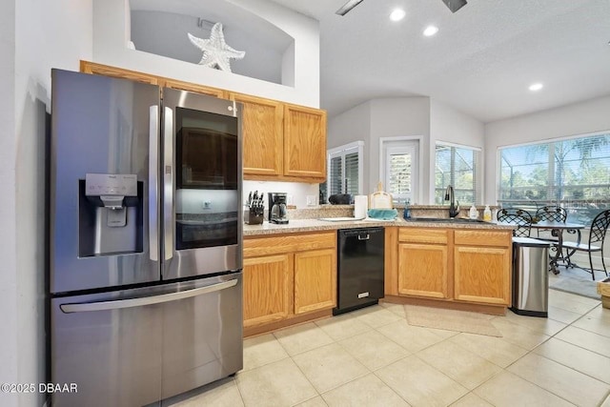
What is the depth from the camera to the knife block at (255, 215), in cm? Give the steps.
Edge pixels: (243, 215), (264, 215)
Physical size across the view ≈ 18.3 cm
Size in pixels = 264 − 243 = 21 px
Focal length ≈ 240 px
Distance = focal length × physical size ÷ size in pixels = 240 × 18.3 ÷ 21 = 209.1 cm
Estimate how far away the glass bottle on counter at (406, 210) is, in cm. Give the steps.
Edge pixels: (407, 199), (407, 219)
Physical size across the view ≈ 25.6 cm
Size in pixels = 219 − 199 = 20 px
Distance = focal length × physical size ÷ size in pixels = 240 × 25.6 ÷ 20 = 307.2 cm
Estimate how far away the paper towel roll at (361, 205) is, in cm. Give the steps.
Edge pixels: (361, 194), (360, 219)
Physical size across the view ≈ 29.1 cm
Size in pixels = √((361 − 360)² + (219 − 194)²) = 25 px
Distance = focal length × physical size ÷ size in pixels = 240 × 29.1 ÷ 25 = 279.4 cm
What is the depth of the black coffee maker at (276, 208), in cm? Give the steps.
Edge pixels: (277, 192), (278, 223)
Physical size across the view ≈ 30.0 cm
Size in pixels = √((278 − 277)² + (223 − 192)²) = 31 px
Distance = focal length × physical size ÷ size in pixels = 240 × 30.0 ÷ 31 = 232.3 cm
